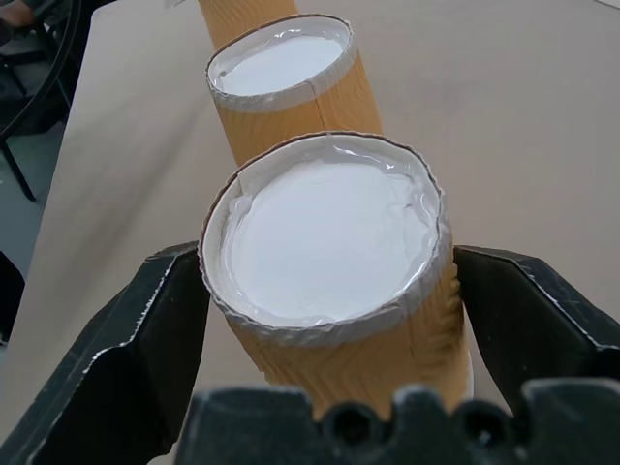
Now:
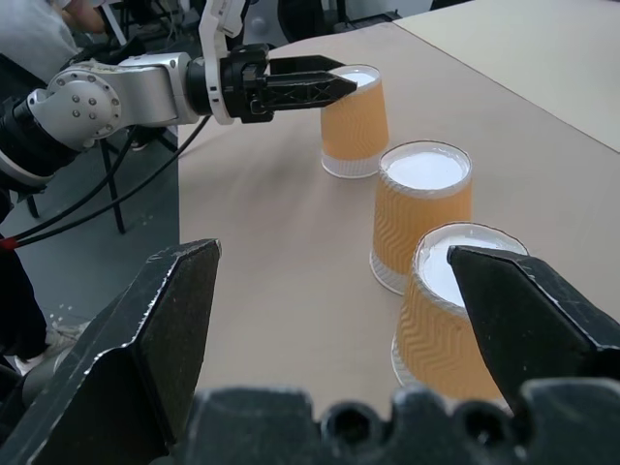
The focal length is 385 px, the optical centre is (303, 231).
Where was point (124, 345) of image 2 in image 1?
on the gripper
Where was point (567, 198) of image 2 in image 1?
[557, 95]
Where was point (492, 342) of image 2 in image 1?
on the gripper
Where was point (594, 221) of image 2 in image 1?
[598, 124]
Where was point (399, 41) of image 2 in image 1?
out of view
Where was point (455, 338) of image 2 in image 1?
hidden
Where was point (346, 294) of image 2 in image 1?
hidden
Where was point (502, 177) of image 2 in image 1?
[463, 79]
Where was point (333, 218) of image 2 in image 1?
[228, 166]
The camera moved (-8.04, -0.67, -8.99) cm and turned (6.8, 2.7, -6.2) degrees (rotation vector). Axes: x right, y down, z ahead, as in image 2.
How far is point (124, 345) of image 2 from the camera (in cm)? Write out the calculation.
In image 1: it moves with the camera, so can't triangulate
Depth by eye ≈ 5.7 cm
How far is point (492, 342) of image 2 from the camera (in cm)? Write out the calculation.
In image 1: it moves with the camera, so can't triangulate
Depth by eye ≈ 8.4 cm
